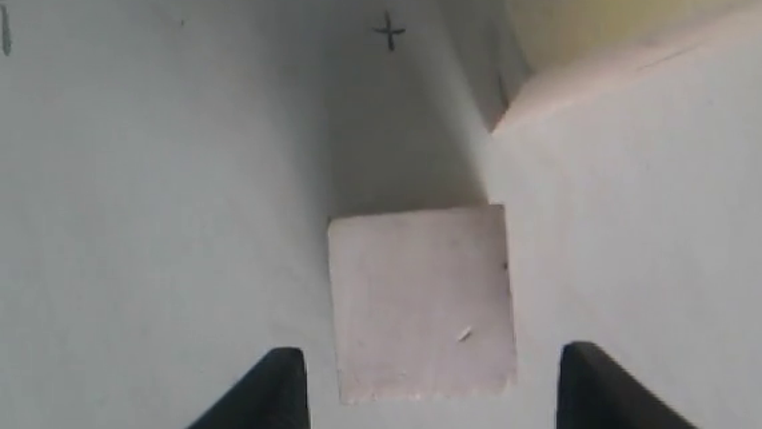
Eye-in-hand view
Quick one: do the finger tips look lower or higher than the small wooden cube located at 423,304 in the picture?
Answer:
lower
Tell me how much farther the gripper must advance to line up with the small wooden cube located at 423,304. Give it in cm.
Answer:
2.5 centimeters
